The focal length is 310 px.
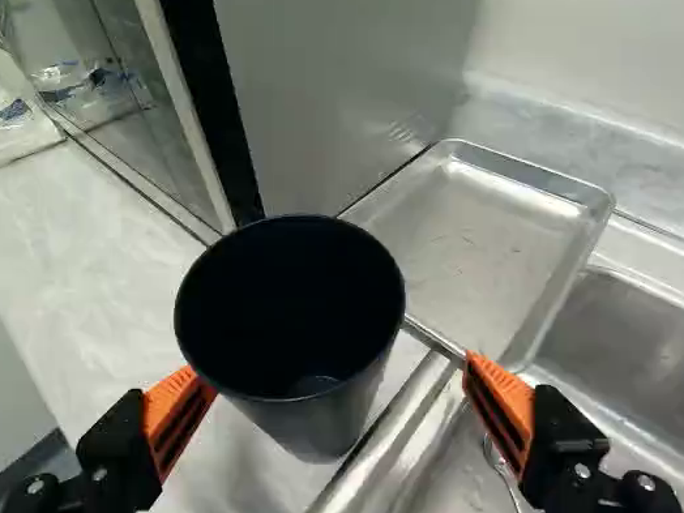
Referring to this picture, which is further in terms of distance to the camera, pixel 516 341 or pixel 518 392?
pixel 516 341

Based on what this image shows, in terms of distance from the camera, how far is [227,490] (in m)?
0.215

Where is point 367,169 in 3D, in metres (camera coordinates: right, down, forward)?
(0.028, -0.097, 0.367)

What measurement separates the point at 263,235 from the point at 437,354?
0.206 m

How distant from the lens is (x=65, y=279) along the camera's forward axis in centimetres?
34.8

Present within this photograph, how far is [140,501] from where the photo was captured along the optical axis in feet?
0.338

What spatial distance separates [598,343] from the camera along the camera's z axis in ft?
1.270

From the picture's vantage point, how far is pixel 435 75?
1.265ft

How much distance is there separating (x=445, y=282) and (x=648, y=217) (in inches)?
11.66

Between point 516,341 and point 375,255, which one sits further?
point 516,341

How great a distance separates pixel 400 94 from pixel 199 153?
0.749 feet

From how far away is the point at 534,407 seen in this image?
0.388 ft

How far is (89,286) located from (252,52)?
31.3cm

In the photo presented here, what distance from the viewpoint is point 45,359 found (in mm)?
284

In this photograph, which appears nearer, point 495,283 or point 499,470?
point 495,283

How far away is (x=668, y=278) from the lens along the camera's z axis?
0.340 meters

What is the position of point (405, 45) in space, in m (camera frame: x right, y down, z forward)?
(0.059, -0.196, 0.313)
